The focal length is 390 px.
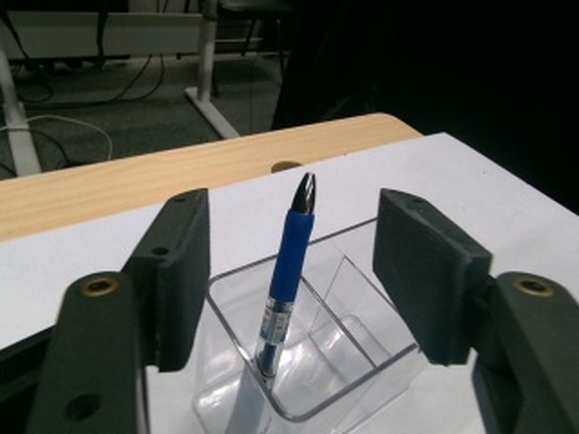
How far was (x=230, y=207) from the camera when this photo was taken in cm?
33.6

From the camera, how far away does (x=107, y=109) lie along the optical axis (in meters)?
1.581

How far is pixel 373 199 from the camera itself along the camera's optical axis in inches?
15.32

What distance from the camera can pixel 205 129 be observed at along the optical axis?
1614 mm

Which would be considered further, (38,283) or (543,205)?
(543,205)

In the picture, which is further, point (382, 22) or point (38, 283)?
point (382, 22)

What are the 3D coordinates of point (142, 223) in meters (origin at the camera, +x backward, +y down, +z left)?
(-0.301, 0.005, 0.115)

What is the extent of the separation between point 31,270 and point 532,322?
0.280 meters

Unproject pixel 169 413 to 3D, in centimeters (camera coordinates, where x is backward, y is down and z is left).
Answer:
(-20.6, 10.5, 6.4)

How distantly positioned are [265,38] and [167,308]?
254.5 cm

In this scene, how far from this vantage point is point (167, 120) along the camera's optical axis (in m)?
1.610

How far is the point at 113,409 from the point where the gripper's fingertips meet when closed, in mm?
73

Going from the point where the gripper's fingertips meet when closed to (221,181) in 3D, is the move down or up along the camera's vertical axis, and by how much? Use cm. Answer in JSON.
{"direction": "up", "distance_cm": 4.3}

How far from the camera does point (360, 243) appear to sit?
20.8 cm

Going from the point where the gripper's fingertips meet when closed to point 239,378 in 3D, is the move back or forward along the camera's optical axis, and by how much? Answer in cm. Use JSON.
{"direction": "forward", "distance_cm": 2.5}

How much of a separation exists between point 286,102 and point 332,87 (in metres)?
0.178

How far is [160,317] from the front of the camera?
76mm

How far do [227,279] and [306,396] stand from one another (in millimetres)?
116

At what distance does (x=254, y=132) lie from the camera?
1.665 meters

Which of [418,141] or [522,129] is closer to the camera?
[418,141]

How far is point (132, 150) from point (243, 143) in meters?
1.104

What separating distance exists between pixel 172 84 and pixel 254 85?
0.409 m

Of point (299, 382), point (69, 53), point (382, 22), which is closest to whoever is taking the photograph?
point (299, 382)

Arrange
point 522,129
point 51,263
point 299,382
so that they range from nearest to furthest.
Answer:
point 299,382 < point 51,263 < point 522,129

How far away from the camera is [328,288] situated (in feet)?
0.713

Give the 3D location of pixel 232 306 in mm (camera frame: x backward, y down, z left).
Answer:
(-167, 38, 25)

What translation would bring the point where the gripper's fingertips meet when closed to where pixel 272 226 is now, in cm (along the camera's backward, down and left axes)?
(-21.6, 0.1, 1.8)
